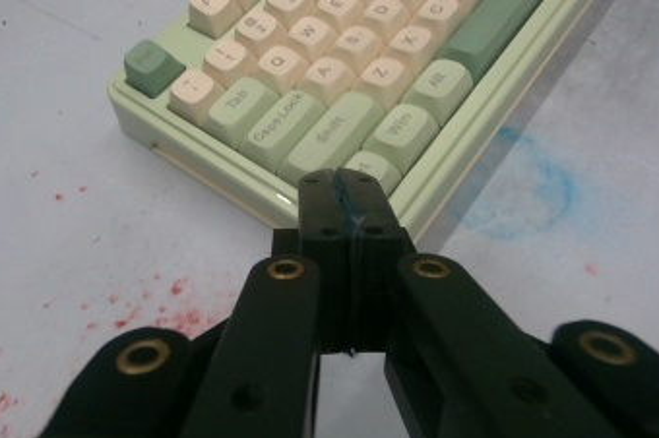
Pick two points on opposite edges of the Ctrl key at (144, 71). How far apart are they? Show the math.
Physical size ~ 2.1 cm
Endpoints: (130, 86), (166, 50)
Size in pixels = sqrt((166 - 130)**2 + (86 - 50)**2) = 51 px
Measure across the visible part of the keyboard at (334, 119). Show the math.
Physical size ~ 16.0 cm
Endpoints: (119, 119), (504, 119)
Size in pixels = 504 - 119 = 385 px
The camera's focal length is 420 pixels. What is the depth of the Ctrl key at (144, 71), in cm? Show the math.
Depth = focal length * physical size / size in pixels = 420 * 2.1 / 51 = 17.3 cm
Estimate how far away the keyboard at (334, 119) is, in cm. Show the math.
Depth = focal length * physical size / size in pixels = 420 * 16.0 / 385 = 17.5 cm
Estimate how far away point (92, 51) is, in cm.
24.1
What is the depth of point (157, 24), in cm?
24.1
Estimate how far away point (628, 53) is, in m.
0.170
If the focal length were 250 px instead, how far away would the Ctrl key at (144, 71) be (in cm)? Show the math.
Depth = focal length * physical size / size in pixels = 250 * 2.1 / 51 = 10.3 cm
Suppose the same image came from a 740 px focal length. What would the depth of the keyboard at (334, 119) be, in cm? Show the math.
Depth = focal length * physical size / size in pixels = 740 * 16.0 / 385 = 30.8 cm
